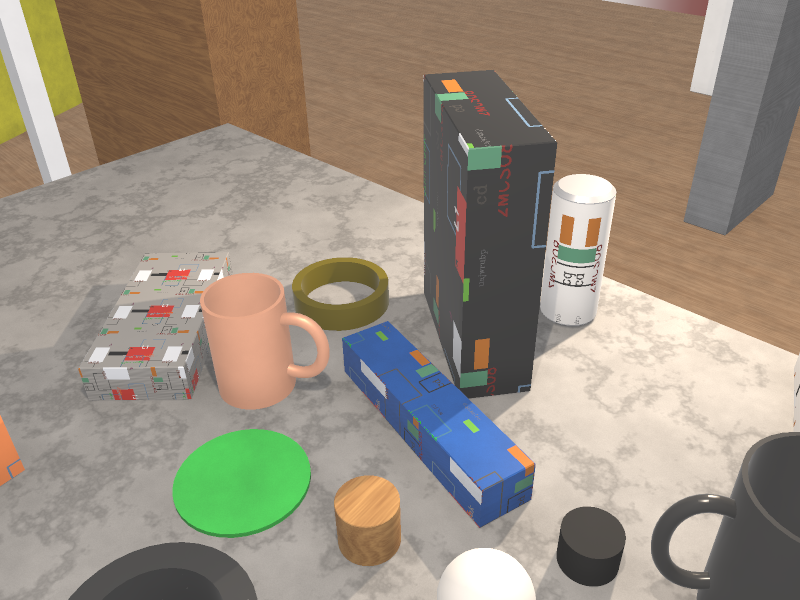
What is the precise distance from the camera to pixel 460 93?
0.562 meters

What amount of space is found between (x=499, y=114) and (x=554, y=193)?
122 mm

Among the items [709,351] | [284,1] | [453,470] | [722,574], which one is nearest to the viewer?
[722,574]

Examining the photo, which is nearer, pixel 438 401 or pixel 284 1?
pixel 438 401

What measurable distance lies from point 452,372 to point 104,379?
28.7cm

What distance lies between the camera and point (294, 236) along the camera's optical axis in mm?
830

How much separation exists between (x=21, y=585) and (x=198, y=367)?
8.47 inches

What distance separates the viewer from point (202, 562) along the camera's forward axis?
1.370 ft

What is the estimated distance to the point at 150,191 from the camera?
0.935m

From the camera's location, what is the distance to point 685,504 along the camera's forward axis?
1.281 feet

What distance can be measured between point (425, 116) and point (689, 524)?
1.232 ft

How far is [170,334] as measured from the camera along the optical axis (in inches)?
24.42

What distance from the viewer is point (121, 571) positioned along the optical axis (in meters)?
0.414

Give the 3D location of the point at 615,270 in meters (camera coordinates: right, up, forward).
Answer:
(0.626, 0.086, 2.105)

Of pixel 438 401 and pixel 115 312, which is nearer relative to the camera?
pixel 438 401

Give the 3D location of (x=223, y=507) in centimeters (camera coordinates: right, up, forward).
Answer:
(-12.3, -14.5, 50.5)

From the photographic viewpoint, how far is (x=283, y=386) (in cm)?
59.6
